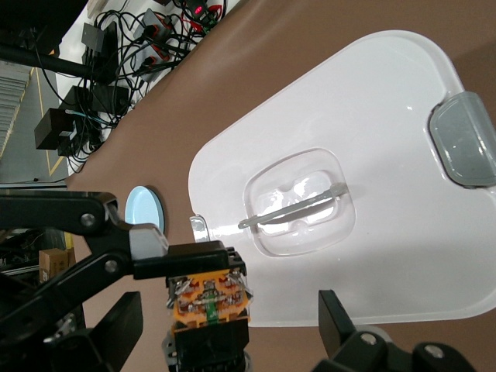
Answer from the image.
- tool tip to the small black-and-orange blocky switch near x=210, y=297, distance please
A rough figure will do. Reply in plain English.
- The small black-and-orange blocky switch near x=210, y=297 is located 42 mm from the end effector's fingertips.
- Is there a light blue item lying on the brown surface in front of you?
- Yes, there is.
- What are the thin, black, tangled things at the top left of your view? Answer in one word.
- Cables
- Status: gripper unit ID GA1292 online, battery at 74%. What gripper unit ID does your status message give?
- GA1292
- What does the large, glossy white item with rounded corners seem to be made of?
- Plastic
